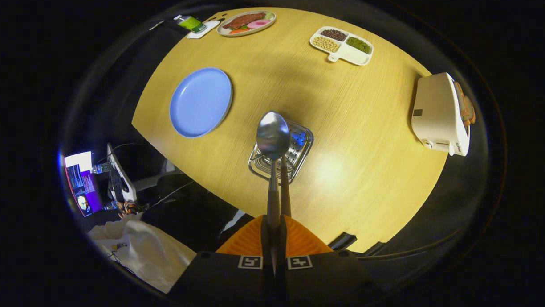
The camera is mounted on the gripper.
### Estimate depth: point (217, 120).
~30.9 centimeters

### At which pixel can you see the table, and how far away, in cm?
(365, 141), 26.4 centimeters

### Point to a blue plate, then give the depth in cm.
(201, 102), 31.8 centimeters

